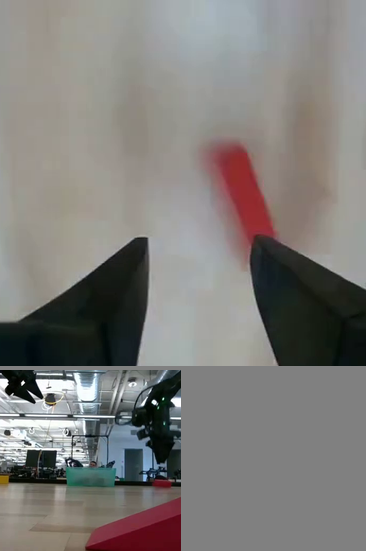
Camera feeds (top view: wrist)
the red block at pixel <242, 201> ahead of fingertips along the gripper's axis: 9 centimetres
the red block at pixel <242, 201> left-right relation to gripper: right
